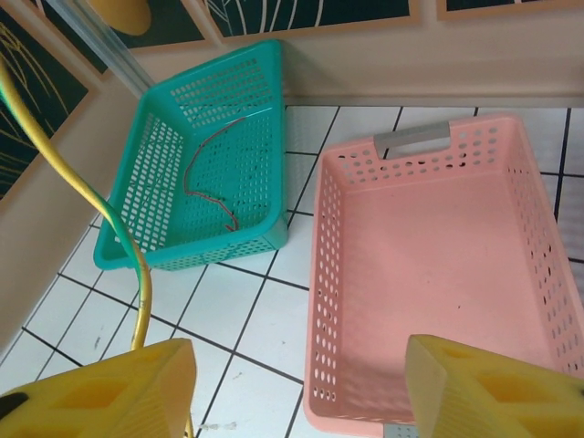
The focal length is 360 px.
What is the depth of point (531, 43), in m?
0.417
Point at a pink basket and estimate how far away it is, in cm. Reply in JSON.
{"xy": [321, 274], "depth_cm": 36.5}
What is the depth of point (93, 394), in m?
0.072
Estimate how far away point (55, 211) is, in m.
0.683
